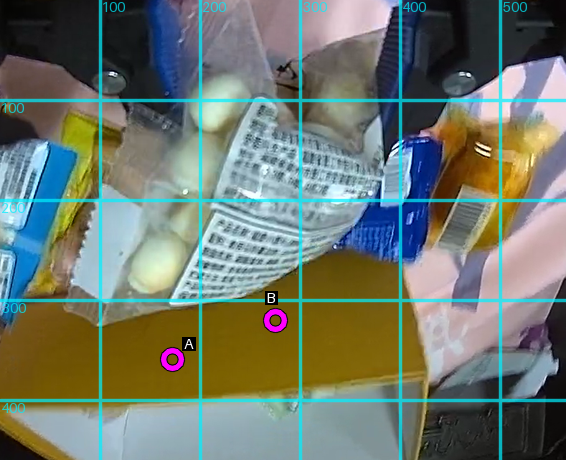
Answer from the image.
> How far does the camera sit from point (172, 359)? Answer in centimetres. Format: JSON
{"value_cm": 25.3}
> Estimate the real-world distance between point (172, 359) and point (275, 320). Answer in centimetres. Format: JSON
{"value_cm": 6.8}
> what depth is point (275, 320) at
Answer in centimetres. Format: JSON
{"value_cm": 26.0}
